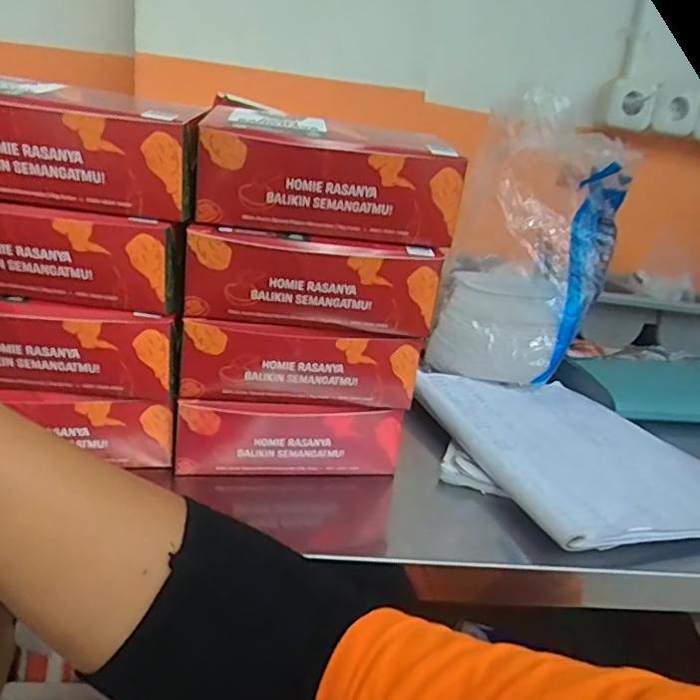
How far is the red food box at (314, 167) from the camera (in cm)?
42.0
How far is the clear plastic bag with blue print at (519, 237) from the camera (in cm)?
70.6
